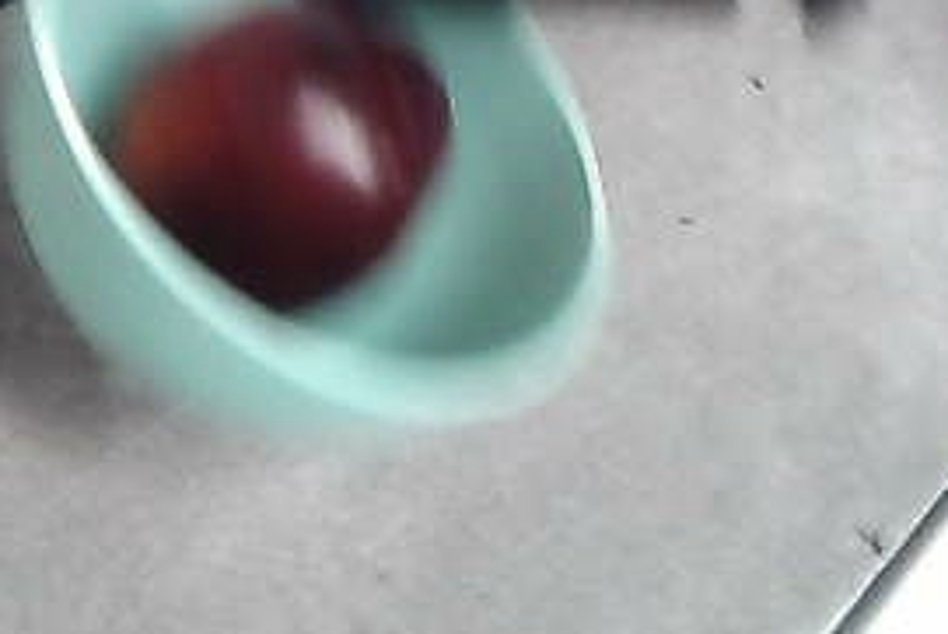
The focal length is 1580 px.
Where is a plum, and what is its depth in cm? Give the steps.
Position in the image: (288, 148)
Endpoints: (191, 40), (393, 243)
Size in pixels = sqrt((393 - 191)^2 + (243 - 40)^2) = 286 px
Physical size ≈ 5.6 cm
Distance from the camera = focal length * physical size / size in pixels = 1580 * 5.6 / 286 = 30.9 cm
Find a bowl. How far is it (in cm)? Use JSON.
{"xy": [316, 383], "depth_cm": 29.5}
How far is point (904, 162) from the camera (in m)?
0.52
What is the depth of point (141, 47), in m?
0.33
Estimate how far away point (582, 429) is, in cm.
41.3
